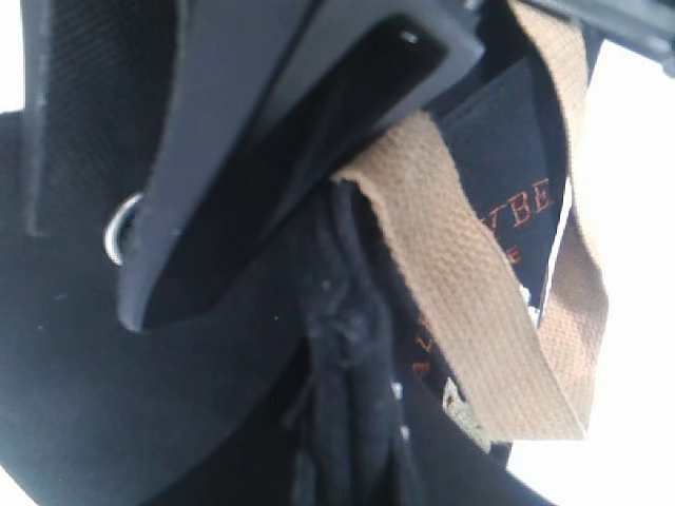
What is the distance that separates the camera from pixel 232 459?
0.07 metres

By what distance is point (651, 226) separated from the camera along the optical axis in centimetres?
27.7

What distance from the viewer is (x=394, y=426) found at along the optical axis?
81mm

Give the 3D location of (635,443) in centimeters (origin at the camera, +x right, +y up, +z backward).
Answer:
(12.3, -8.6, -21.8)

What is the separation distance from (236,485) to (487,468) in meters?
0.03

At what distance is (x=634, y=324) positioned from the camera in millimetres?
247

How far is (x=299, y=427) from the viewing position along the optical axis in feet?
0.26

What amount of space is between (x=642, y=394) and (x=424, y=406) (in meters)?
0.19

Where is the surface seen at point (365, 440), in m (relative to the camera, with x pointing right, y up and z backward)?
(0.004, -0.031, -0.078)

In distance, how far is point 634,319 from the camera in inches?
9.77

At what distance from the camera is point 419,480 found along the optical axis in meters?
0.07

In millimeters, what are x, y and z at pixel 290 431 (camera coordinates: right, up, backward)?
(-8, -29, -79)

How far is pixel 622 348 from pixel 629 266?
0.05 meters

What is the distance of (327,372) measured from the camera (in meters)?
0.08

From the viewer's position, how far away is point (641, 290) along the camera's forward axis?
10.11 inches
